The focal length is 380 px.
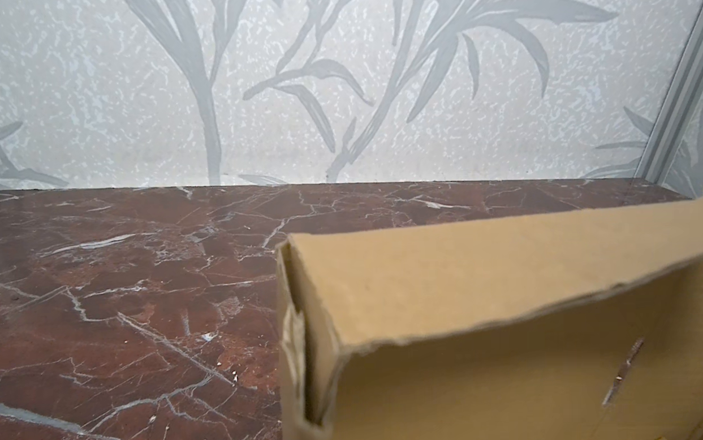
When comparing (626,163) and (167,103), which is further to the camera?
(626,163)

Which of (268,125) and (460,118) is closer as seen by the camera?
(268,125)

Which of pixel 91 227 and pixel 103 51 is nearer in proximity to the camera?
pixel 91 227

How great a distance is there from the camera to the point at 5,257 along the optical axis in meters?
0.380

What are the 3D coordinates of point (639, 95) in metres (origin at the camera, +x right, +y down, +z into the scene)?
(0.502, -0.200, 0.757)

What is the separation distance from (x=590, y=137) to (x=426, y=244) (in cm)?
80.1

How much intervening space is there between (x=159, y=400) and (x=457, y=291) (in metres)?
0.245

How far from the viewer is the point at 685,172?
75.7 centimetres

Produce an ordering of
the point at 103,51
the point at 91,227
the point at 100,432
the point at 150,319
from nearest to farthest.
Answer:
the point at 100,432, the point at 150,319, the point at 91,227, the point at 103,51

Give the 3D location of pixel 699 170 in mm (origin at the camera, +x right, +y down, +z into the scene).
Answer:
(588, -75, 736)

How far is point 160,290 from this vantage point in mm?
351

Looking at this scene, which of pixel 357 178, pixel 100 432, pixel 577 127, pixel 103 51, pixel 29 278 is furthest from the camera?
pixel 577 127

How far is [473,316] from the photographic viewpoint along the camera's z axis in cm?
7.4

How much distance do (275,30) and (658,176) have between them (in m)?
0.733

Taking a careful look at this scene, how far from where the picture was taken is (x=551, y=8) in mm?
672

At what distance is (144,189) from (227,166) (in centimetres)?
13.9

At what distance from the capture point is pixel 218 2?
562 mm

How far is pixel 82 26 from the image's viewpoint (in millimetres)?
532

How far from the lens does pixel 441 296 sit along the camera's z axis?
0.078 m

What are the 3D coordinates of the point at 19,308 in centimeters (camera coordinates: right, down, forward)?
(-30.1, 7.4, 30.8)

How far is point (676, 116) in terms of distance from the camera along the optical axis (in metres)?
0.751

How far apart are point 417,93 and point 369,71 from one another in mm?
89

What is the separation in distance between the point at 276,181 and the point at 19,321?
43.2 cm
